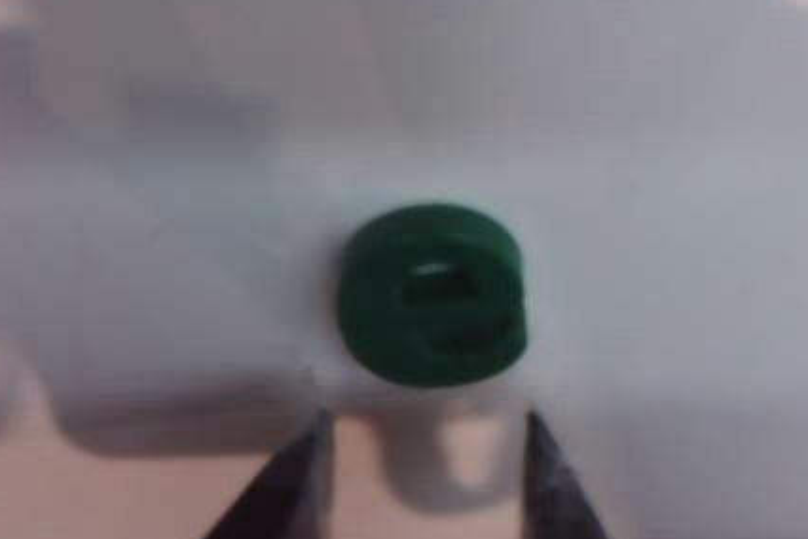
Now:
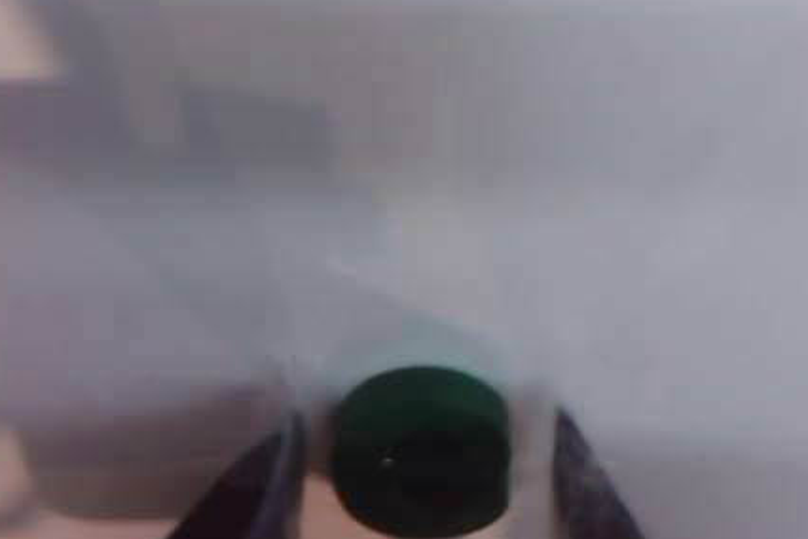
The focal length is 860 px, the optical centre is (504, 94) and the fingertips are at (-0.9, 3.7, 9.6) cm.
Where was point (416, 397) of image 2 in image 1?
[420, 232]
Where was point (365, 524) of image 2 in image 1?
[376, 378]
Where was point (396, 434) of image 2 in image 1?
[404, 270]
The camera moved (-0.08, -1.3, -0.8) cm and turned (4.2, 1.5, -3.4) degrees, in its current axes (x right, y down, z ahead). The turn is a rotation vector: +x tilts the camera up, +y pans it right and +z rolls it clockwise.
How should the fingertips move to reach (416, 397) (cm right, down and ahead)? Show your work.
Match in image 1: (420, 232)
Lens distortion: small
With the camera's turn undone = (420, 232) rotated by (-4.2, -1.5, 3.4) degrees = (386, 292)
Shift in y = 292 − 397 = -105 px
Pixels from centre = 292 − 94 = 198 px
Depth = (focal length × move down − pixels from centre × move ahead) ÷ shift = (860 × (-1.3) − 198 × (-0.8)) ÷ (-105) = (-1118 − (-158.4)) ÷ (-105) = -959.6 ÷ (-105) = 9.1 cm
Right of the camera = (x − centre x) × depth ÷ focal length = (416 − 504) × 9.1 ÷ 860 = -0.9 cm
Down from the camera = (y − centre y) × depth ÷ focal length = (397 − 94) × 9.1 ÷ 860 = 3.2 cm
Offset = (right, down, depth) − fingertips = (-0.9, 3.2, 9.1) − (-0.9, 3.7, 9.6) = (0.0, -0.5, -0.5) cm
Between the fingers? yes
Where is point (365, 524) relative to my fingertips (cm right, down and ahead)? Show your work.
Match in image 1: (376, 378)
Lens distortion: small
With the camera's turn undone = (376, 378) rotated by (-4.2, -1.5, 3.4) degrees = (330, 442)
Shift in y = 442 − 524 = -82 px
Pixels from centre = 442 − 94 = 348 px
Depth = (focal length × move down − pixels from centre × move ahead) ÷ shift = (860 × (-1.3) − 348 × (-0.8)) ÷ (-82) = (-1118 − (-278.4)) ÷ (-82) = -839.6 ÷ (-82) = 10.2 cm
Right of the camera = (x − centre x) × depth ÷ focal length = (365 − 504) × 10.2 ÷ 860 = -1.6 cm
Down from the camera = (y − centre y) × depth ÷ focal length = (524 − 94) × 10.2 ÷ 860 = 5.1 cm
Offset = (right, down, depth) − fingertips = (-1.6, 5.1, 10.2) − (-0.9, 3.7, 9.6) = (-0.7, 1.4, 0.6) cm
Between the fingers? maybe
